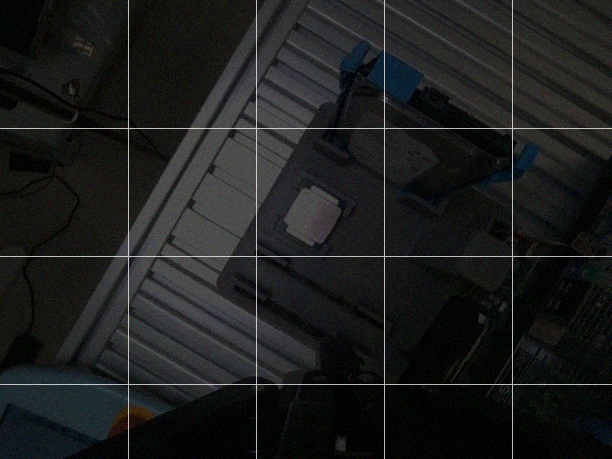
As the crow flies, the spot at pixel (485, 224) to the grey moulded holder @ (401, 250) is 8 centimetres.
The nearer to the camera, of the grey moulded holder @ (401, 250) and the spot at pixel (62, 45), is the grey moulded holder @ (401, 250).
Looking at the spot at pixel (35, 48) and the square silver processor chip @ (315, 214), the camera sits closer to the square silver processor chip @ (315, 214).
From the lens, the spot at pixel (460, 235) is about 25 centimetres away.
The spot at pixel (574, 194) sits 36 centimetres from the camera.
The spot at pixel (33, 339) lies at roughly 121 centimetres from the camera.
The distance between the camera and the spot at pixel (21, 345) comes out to 122 centimetres.
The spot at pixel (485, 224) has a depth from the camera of 32 centimetres.
